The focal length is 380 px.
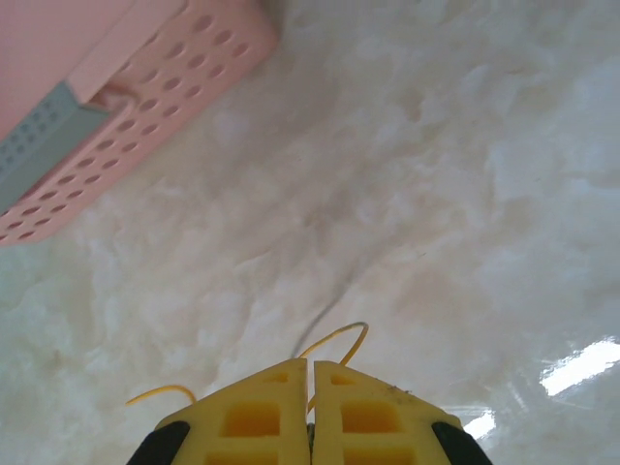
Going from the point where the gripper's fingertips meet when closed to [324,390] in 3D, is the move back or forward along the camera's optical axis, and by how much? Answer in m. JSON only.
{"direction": "back", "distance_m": 0.019}

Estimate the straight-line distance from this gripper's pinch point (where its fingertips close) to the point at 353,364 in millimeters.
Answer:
102

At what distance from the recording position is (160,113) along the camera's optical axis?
0.172 metres

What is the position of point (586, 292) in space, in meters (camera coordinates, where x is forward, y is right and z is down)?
(0.156, 0.115, 0.023)

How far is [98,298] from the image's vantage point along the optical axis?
0.234 metres

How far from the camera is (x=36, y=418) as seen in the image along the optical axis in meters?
0.262

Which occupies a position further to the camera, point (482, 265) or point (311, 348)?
point (311, 348)

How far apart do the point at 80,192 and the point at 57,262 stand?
6.8 cm

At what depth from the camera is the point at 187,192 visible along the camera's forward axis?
20.8cm

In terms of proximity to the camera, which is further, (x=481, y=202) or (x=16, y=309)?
(x=16, y=309)

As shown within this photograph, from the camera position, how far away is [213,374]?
8.44 inches

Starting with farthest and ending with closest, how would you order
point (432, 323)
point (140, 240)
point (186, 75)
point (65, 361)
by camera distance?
point (65, 361), point (140, 240), point (432, 323), point (186, 75)

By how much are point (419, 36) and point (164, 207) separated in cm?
15.6

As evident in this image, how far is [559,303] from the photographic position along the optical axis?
160 millimetres

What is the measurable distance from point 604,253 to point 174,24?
18.2 centimetres

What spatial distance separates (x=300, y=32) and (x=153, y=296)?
0.164m

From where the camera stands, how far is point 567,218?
0.511 feet

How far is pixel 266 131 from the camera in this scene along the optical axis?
19.1cm

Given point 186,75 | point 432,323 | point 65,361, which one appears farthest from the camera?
point 65,361

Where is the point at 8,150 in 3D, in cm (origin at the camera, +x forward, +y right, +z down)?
(13.2, -10.5, -3.0)

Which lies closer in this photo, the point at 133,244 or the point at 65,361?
the point at 133,244

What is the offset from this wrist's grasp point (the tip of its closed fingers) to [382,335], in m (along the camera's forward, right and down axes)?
(0.090, 0.034, 0.012)

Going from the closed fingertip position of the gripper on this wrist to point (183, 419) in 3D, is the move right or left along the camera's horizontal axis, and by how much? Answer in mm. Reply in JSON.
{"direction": "left", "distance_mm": 22}

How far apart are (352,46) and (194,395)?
20.5cm

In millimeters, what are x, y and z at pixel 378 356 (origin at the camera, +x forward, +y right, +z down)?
(185, 33, 58)

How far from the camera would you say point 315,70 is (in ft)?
0.593

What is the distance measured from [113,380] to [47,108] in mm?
178
